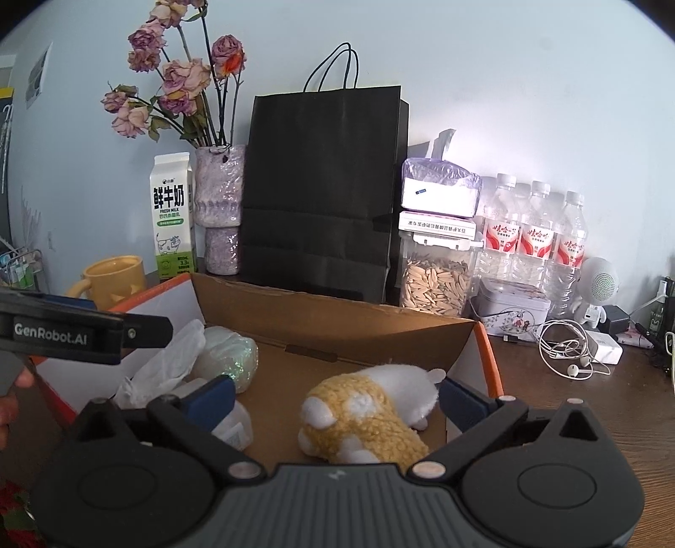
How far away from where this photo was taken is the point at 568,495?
0.039 m

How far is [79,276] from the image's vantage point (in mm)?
999

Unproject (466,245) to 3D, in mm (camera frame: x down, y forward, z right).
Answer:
(-77, 383, 167)

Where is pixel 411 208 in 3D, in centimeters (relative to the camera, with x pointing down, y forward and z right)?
(-12.4, 38.6, 9.5)

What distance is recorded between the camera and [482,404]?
9.5 cm

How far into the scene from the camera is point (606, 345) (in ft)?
1.069

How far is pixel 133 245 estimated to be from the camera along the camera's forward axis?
0.800 meters

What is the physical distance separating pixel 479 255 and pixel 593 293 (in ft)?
0.735

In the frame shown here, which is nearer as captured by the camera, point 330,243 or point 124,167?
point 330,243

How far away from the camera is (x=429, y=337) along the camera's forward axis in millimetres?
294

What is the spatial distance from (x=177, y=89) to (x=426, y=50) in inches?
16.50

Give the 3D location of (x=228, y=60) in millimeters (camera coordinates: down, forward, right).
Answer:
(-325, 304, -146)

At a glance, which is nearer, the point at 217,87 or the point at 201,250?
the point at 217,87

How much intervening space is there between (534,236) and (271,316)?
40.9 centimetres

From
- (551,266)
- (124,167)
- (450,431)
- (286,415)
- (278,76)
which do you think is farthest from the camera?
(124,167)

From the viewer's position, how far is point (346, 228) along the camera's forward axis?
455mm

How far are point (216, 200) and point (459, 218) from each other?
39.5cm

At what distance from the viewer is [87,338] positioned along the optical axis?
110mm

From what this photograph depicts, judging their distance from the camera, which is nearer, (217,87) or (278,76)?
(217,87)

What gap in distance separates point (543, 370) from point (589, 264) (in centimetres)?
24.0

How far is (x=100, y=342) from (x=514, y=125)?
58.9cm

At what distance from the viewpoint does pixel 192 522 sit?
0.038m

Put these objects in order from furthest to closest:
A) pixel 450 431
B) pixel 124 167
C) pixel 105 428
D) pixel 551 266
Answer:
1. pixel 124 167
2. pixel 551 266
3. pixel 450 431
4. pixel 105 428
